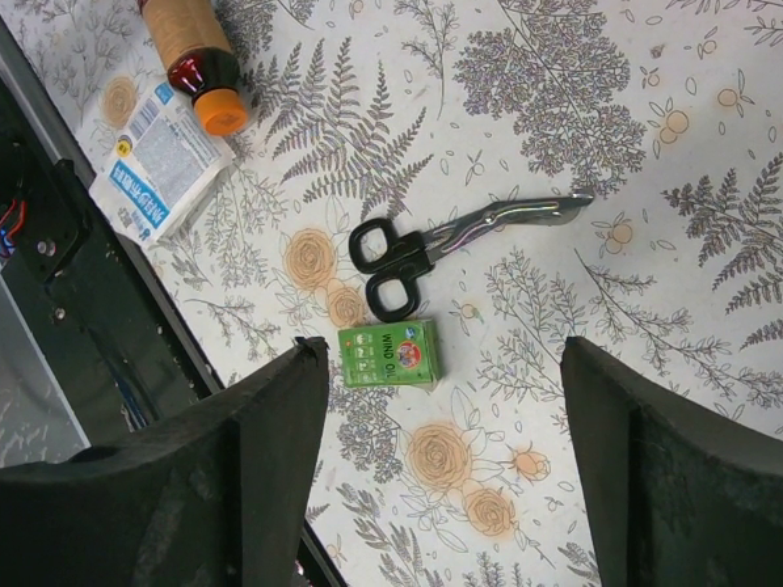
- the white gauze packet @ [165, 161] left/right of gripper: left
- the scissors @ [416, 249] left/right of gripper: left
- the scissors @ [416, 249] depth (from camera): 33 centimetres
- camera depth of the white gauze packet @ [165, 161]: 39 centimetres
